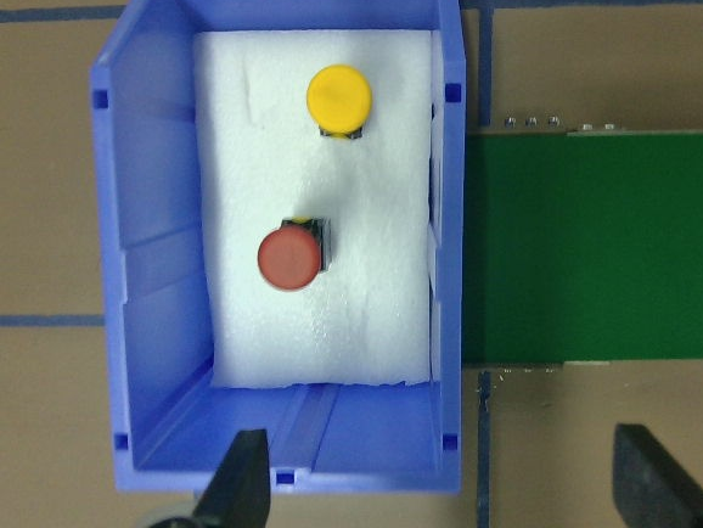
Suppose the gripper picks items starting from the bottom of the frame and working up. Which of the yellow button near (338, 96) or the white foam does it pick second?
the yellow button

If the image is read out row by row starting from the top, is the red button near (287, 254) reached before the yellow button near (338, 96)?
no

